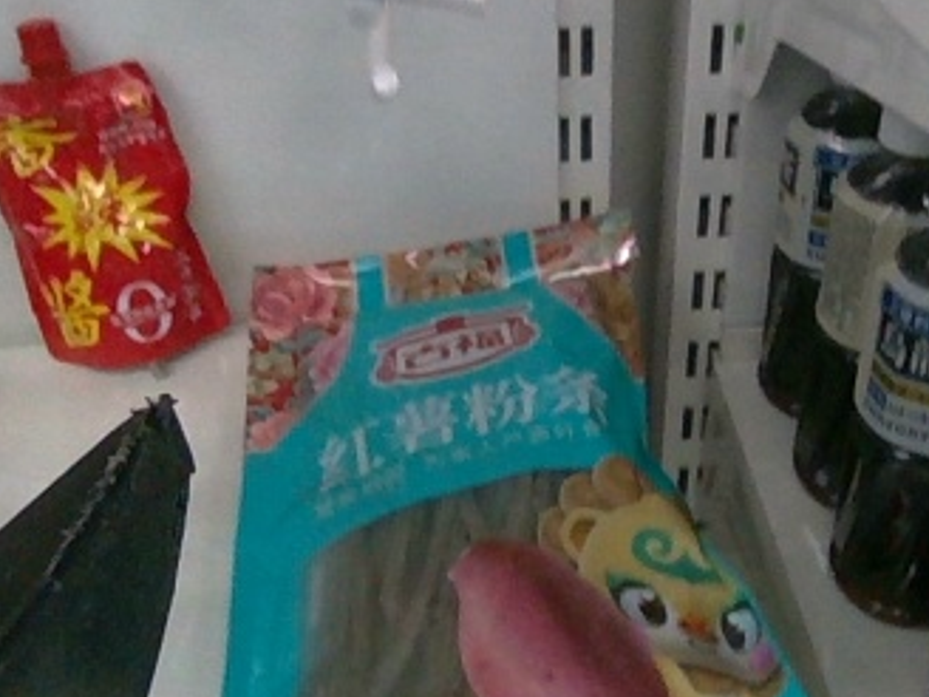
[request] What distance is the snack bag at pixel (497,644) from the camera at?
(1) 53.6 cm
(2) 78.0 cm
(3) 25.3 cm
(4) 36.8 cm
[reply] 4
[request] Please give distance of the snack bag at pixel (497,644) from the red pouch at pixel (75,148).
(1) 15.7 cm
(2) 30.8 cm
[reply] 2
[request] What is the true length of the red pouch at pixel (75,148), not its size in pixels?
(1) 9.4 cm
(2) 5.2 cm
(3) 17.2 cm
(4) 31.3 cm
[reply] 3
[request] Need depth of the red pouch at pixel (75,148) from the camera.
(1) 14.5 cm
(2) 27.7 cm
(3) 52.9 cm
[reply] 3
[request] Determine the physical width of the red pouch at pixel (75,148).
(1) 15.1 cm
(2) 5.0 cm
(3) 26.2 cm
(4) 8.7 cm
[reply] 4
